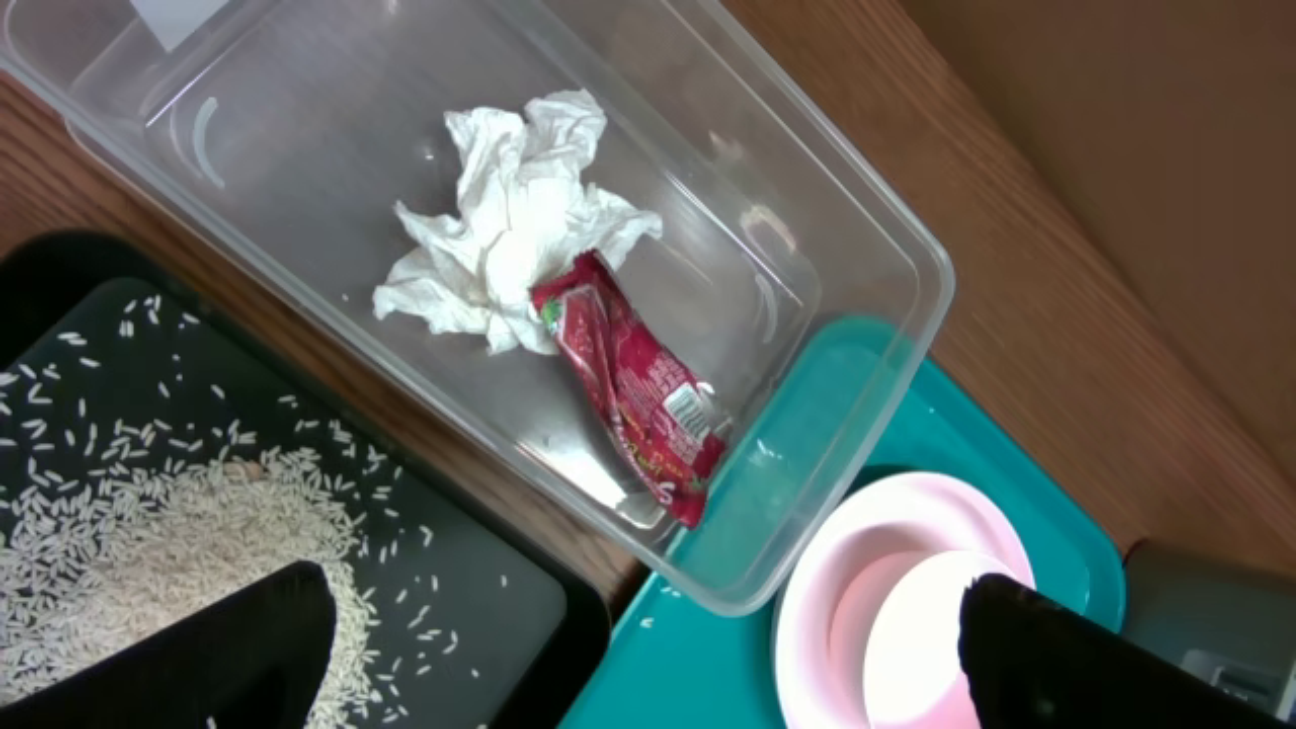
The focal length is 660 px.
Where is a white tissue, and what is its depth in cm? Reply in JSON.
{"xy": [533, 219], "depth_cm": 27.5}
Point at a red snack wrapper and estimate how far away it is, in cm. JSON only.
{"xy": [640, 385], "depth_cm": 31.0}
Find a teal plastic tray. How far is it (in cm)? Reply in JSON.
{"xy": [685, 671], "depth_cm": 34.3}
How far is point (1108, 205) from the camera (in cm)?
45.1
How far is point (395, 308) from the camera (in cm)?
27.9
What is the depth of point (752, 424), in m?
0.354
